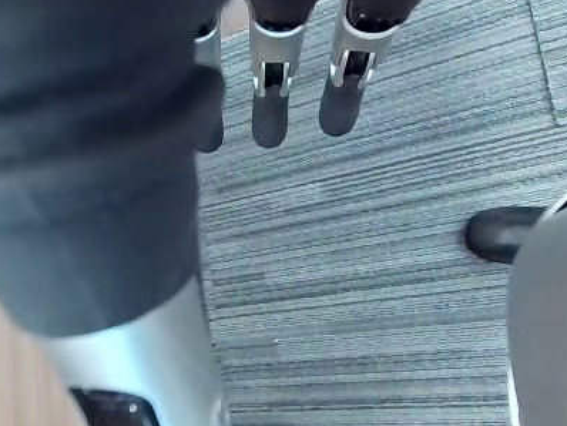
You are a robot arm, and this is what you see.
Taking depth into account, what's the distance between pixel (338, 89) and the grey striped carpet at (375, 268)? -> 475 millimeters
Can you tell how far the grey striped carpet at (375, 268) is from the camera? -> 605 millimeters
Camera-wise, pixel (74, 389) or pixel (435, 93), which is closer? -> Pixel (74, 389)
Hey, which is nearer the camera, pixel (338, 89) or pixel (416, 282)? -> Pixel (338, 89)
I want to know how far pixel (292, 205) is from the camera. -> 647 millimeters
Give me the depth of pixel (519, 124). -> 584 millimeters
